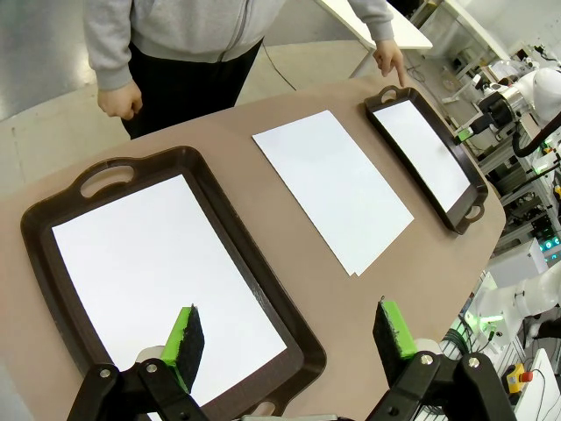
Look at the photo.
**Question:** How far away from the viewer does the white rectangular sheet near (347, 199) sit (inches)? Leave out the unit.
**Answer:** 22.6

